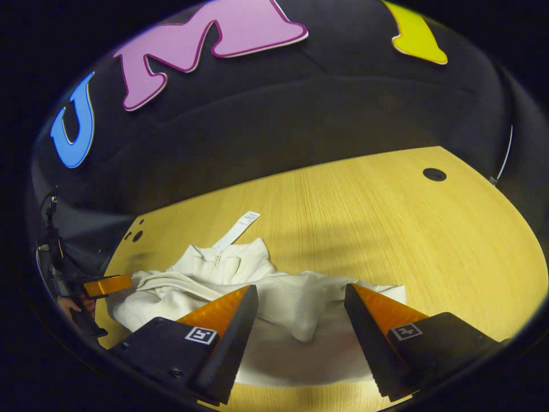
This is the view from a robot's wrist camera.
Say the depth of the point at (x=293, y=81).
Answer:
10.1 inches.
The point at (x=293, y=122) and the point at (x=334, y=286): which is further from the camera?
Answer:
The point at (x=293, y=122).
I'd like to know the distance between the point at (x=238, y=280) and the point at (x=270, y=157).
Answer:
12.0 inches.
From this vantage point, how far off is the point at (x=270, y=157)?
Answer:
16.3 inches.
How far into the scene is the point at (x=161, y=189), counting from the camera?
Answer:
18.3 inches.
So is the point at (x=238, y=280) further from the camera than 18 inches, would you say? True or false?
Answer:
False.
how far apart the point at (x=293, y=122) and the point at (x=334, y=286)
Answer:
13.1 inches.
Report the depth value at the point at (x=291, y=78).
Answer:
9.8 inches.
